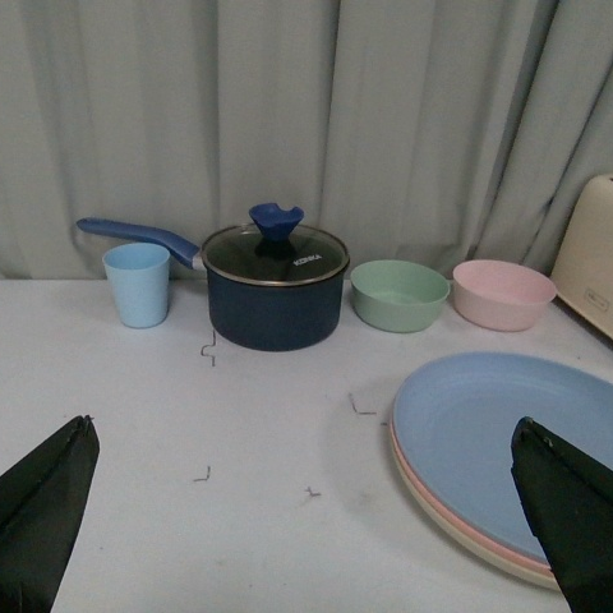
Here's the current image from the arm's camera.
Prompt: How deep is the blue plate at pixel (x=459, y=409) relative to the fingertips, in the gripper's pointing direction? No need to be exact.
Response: About 11 in.

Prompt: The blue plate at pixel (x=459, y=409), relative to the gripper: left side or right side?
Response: Right, no doubt.

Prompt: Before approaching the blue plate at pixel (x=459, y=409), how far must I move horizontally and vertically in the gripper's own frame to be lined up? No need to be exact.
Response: You'd move 7 in to the right and 10 in down.

